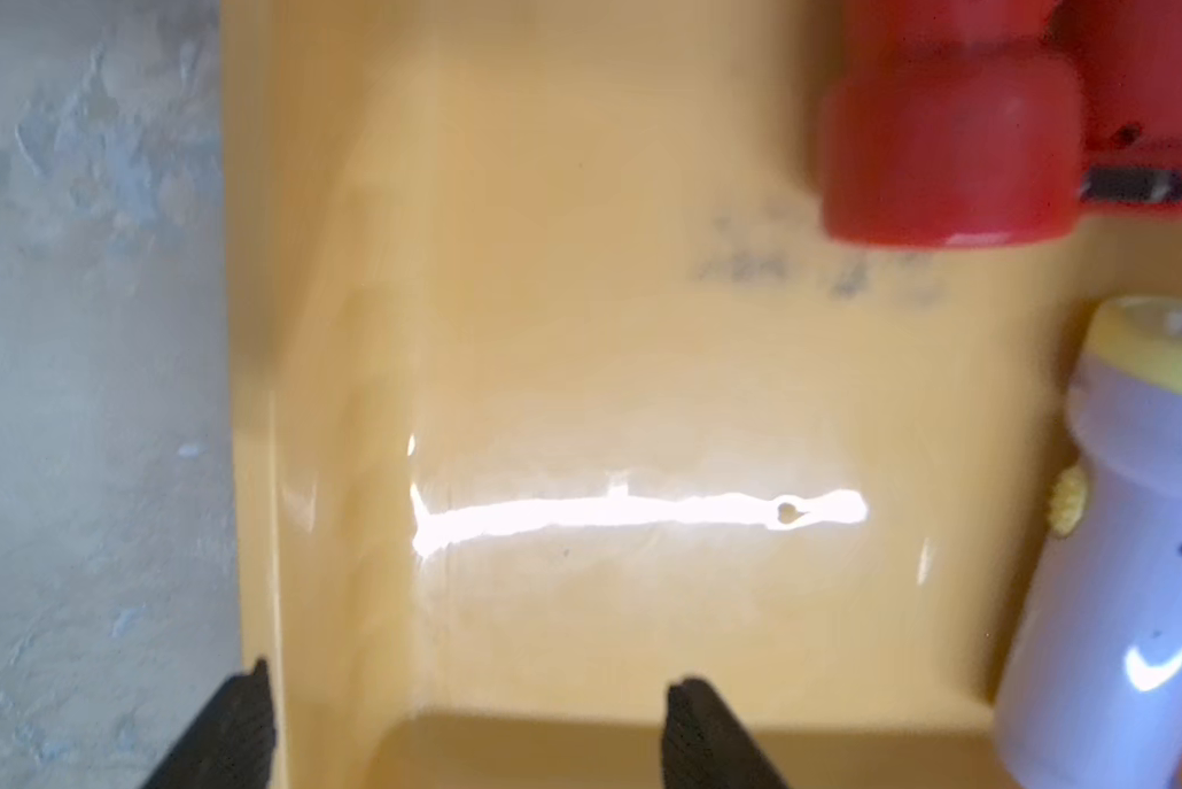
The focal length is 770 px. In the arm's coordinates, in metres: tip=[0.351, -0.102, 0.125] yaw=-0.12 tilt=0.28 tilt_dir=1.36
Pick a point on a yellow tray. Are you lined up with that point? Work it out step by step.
Yellow tray: at (629, 439)
Where the gripper would land: (469, 425)
Gap right in the picture ~ 0.041 m
Gap up in the picture ~ -0.004 m
Picture right, in the arm's axes = (cos(yaw), sin(yaw)) = (cos(-0.12), sin(-0.12)) = (0.993, -0.120)
Picture up, in the arm's axes = (-sin(yaw), cos(yaw)) = (0.120, 0.993)
Move = gap right * picture right + gap up * picture up = 0.041 * (0.993, -0.120) + (-0.004) * (0.120, 0.993) = (0.040, -0.009) m
New position = tip + move = (0.351, -0.102) + (0.040, -0.009) = (0.391, -0.111) m
Distance to move = sqrt(0.040**2 + (-0.009)**2) = 0.041 m
Lined up (within 0.02 m)? 0.041 >= 0.02, so no
